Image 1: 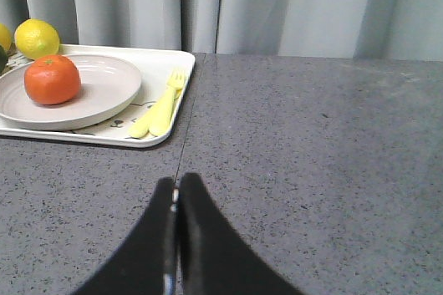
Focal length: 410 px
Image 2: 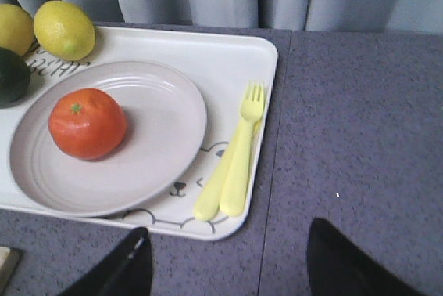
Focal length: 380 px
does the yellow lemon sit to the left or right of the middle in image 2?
left
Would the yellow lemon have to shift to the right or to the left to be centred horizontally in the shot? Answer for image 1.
right
